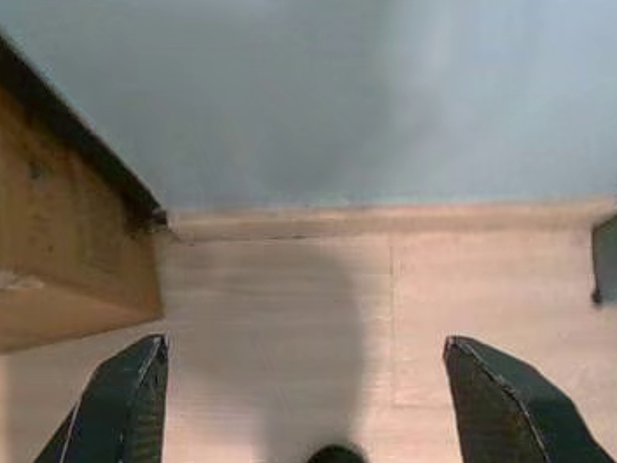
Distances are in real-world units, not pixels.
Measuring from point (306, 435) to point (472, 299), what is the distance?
7.85 inches

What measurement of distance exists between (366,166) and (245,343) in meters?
0.240

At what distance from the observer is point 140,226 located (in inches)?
25.46

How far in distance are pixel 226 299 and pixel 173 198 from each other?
12.5cm

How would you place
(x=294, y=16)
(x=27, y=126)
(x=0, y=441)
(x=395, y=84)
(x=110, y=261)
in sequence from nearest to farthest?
(x=294, y=16), (x=395, y=84), (x=27, y=126), (x=110, y=261), (x=0, y=441)

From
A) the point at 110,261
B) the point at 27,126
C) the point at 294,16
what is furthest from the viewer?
the point at 110,261

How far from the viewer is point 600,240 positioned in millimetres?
662

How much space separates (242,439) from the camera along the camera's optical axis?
65.3 centimetres

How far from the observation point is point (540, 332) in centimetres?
66.4

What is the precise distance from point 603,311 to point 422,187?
0.237 m

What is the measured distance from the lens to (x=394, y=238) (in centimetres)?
68.1

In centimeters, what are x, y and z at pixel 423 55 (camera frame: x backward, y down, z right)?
(-34.5, -8.3, 5.4)

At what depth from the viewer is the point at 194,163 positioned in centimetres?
50.7

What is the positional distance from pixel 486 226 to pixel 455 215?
0.152ft

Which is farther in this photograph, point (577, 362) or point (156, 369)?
point (577, 362)

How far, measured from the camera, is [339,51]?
0.341m

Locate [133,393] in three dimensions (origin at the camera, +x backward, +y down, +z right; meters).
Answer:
(-0.086, 0.020, -0.022)

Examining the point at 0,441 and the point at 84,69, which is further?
the point at 0,441

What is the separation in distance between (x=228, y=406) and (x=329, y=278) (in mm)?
154

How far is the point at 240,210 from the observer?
0.637 meters

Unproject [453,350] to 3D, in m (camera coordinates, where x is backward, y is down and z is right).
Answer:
(-0.114, 0.019, 0.023)

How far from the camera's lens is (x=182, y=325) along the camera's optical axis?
2.210 ft

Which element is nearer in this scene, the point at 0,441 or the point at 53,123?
the point at 53,123
